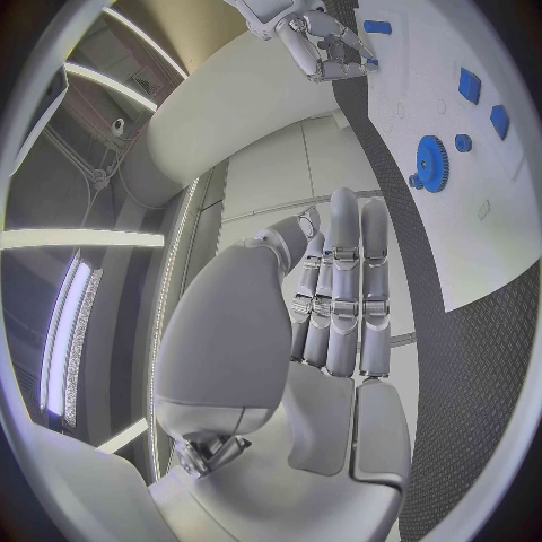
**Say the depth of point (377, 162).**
0.30 m

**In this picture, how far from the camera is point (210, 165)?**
1.27 m

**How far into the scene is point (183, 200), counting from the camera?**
1.45 m

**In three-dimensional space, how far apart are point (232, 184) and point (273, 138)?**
0.61 m

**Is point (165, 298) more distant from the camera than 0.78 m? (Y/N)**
Y

